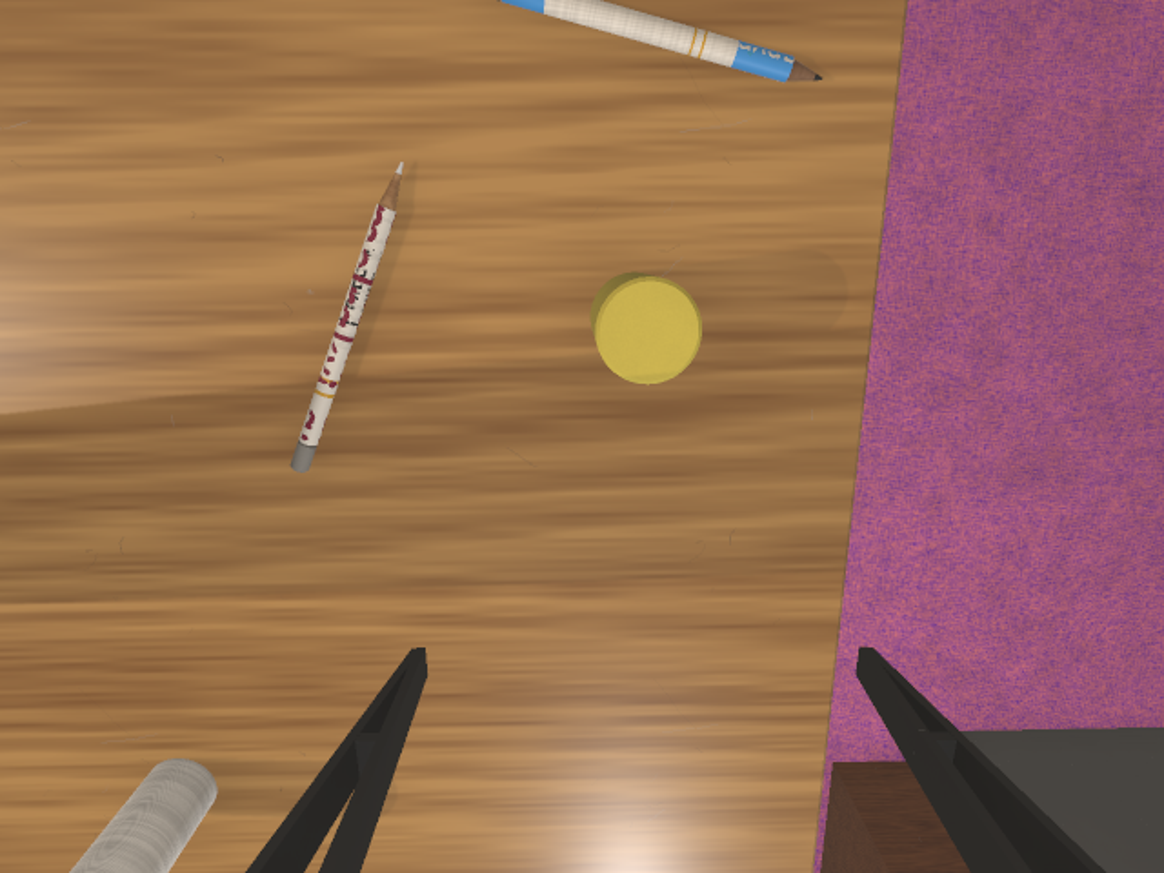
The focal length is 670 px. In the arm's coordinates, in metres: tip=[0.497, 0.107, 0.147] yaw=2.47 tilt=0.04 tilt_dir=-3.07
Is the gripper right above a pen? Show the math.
Pen: at (348, 324)
Going straight down, the gripper lands at: (605, 461)
Error right in the image ≈ -0.099 m
Error up in the image ≈ 0.059 m
Image right, in the arm's axes = (cos(yaw), sin(yaw)) = (cos(2.47), sin(2.47)) = (-0.783, 0.622)
Image up, in the arm's axes = (-sin(yaw), cos(yaw)) = (-0.622, -0.783)
Move = error right · image right + error up · image up = -0.099 · (-0.783, 0.622) + 0.059 · (-0.622, -0.783) = (0.041, -0.108) m
New position = tip + move = (0.497, 0.107) + (0.041, -0.108) = (0.538, -0.001) m
Length of the move = √(0.041² + (-0.108)²) = 0.116 m
Lined up (within 0.02 m)? 0.116 ≥ 0.02, so no
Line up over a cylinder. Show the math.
Cylinder: at (646, 328)
Going straight down, the gripper lands at: (605, 461)
Error right in the image ≈ 0.010 m
Error up in the image ≈ 0.062 m
Image right, in the arm's axes = (cos(yaw), sin(yaw)) = (cos(2.47), sin(2.47)) = (-0.783, 0.622)
Image up, in the arm's axes = (-sin(yaw), cos(yaw)) = (-0.622, -0.783)
Move = error right · image right + error up · image up = 0.010 · (-0.783, 0.622) + 0.062 · (-0.622, -0.783) = (-0.046, -0.042) m
New position = tip + move = (0.497, 0.107) + (-0.046, -0.042) = (0.451, 0.065) m
Length of the move = √((-0.046)² + (-0.042)²) = 0.062 m
Lined up before moving (within 0.02 m)? 0.062 ≥ 0.02, so no
